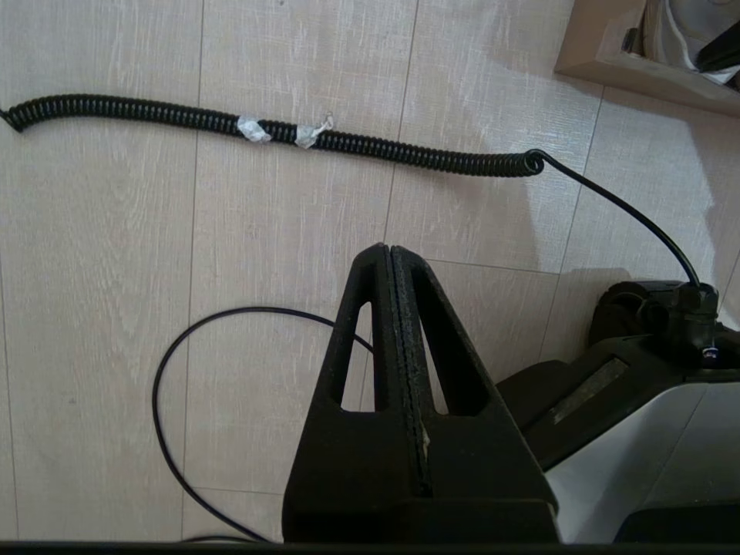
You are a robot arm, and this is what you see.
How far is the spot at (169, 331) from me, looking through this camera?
Roughly 0.561m from the viewpoint.

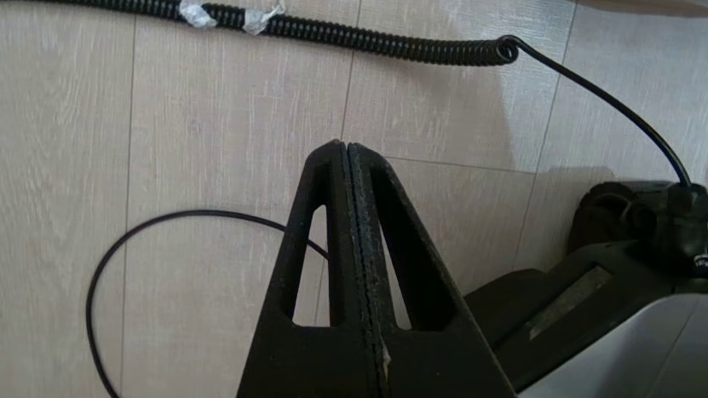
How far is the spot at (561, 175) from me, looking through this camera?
Roughly 0.592m from the viewpoint.

